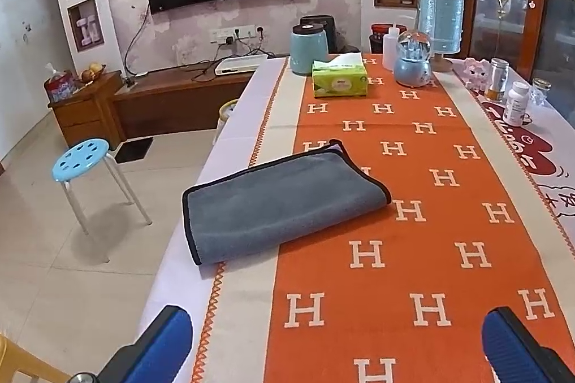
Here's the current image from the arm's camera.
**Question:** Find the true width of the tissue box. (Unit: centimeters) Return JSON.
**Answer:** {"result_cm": 13}

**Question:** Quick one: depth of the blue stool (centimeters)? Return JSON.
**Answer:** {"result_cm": 123}

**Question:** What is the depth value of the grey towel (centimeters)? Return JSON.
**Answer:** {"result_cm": 52}

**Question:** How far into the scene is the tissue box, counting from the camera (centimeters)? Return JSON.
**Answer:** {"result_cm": 80}

